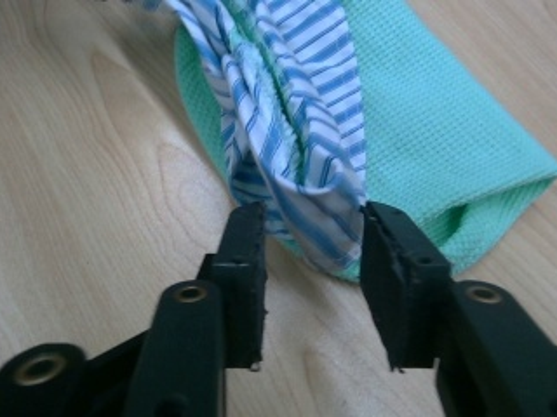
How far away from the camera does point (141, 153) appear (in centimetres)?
15.4

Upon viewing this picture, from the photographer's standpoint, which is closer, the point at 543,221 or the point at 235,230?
the point at 235,230

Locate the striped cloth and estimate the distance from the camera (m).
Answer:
(307, 209), 0.096 m

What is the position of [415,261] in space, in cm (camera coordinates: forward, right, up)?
(7.1, 2.6, -1.0)

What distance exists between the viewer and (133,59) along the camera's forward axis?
0.170m

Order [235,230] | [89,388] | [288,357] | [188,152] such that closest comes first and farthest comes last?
[89,388]
[235,230]
[288,357]
[188,152]

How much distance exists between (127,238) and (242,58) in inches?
3.08

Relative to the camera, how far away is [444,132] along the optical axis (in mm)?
155

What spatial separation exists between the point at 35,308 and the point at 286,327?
86 mm

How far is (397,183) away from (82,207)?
0.122m

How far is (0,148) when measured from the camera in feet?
0.487

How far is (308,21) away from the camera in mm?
162

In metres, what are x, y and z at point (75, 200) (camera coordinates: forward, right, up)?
(0.144, -0.077, 0.003)

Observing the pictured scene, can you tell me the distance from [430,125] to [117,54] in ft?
0.462

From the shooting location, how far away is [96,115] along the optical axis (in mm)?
158

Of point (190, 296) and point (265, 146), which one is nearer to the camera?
point (190, 296)

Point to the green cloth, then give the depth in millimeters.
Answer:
(437,131), 155 millimeters

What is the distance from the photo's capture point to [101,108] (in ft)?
0.523

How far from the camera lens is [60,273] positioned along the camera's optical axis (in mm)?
133
